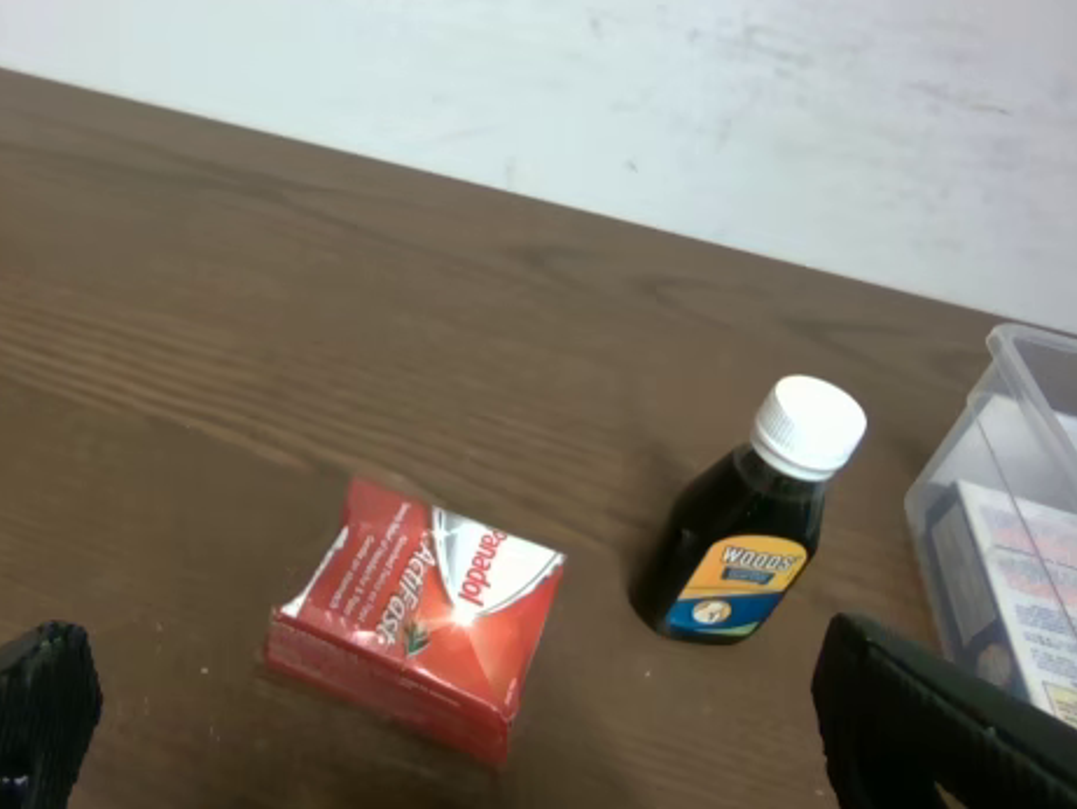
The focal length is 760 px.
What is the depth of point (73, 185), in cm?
50.7
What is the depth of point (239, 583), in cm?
28.6
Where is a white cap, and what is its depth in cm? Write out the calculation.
Pixel: (809, 422)
Opposite edges: (780, 471), (834, 386)
Apparent size = √((834 − 780)² + (471 − 386)²) = 101 px
Real size ≈ 3.3 cm
Depth = focal length × real size / apparent size = 760 × 3.3 / 101 = 24.8 cm
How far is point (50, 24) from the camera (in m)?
0.618
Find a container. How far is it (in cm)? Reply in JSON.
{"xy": [1043, 503], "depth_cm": 29.1}
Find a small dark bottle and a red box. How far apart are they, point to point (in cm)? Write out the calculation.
Small dark bottle: at (737, 550), depth ≈ 26.2 cm
Red box: at (410, 630), depth ≈ 24.2 cm
Gap in the image plane ≈ 11.5 cm
Depth gap = 26.2 − 24.2 = 2.0 cm
Distance = √(gap in the image plane² + depth gap²) = √(11.5² + 2.0²) = 11.7 cm
